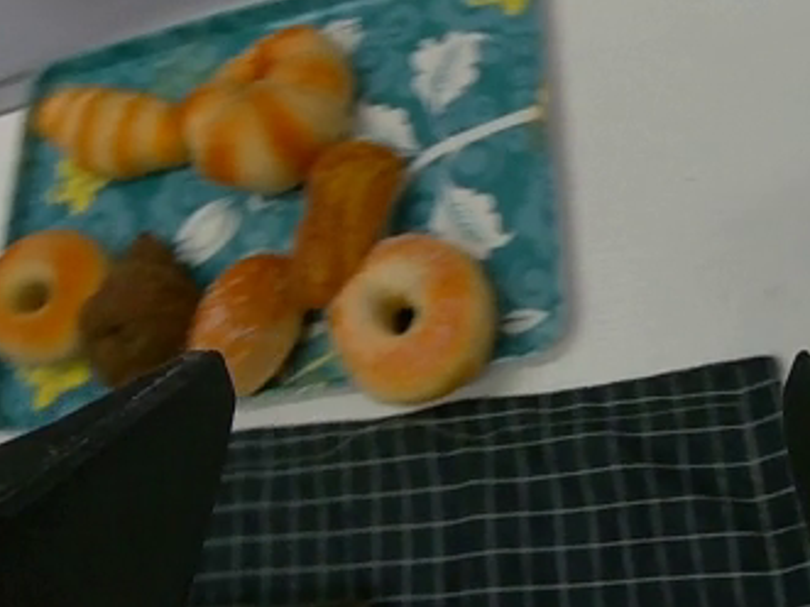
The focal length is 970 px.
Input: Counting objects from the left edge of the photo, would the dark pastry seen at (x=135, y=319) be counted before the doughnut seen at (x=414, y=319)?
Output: yes
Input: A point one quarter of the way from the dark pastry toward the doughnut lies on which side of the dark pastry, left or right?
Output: right
